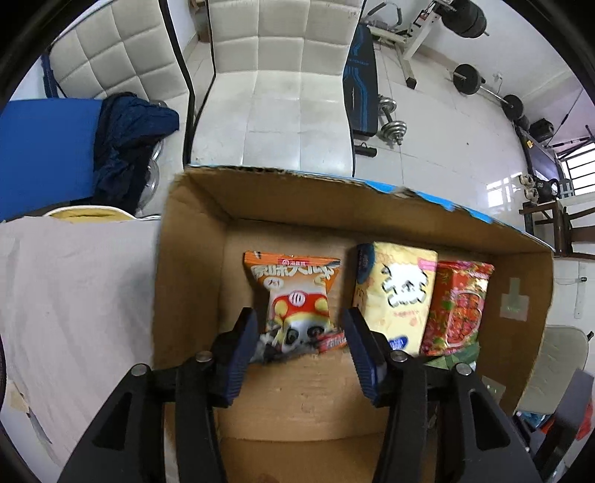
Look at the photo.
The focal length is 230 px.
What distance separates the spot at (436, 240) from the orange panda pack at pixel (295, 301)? Somewhere around 140 mm.
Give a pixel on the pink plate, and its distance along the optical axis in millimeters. I can't find the pink plate in this picture.
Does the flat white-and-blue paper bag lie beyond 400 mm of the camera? I can't answer that: there isn't a flat white-and-blue paper bag in the photo.
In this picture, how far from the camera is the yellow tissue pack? The camera is 164 mm from the yellow tissue pack.
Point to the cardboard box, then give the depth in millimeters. (282, 211), 156 mm
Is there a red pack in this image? yes
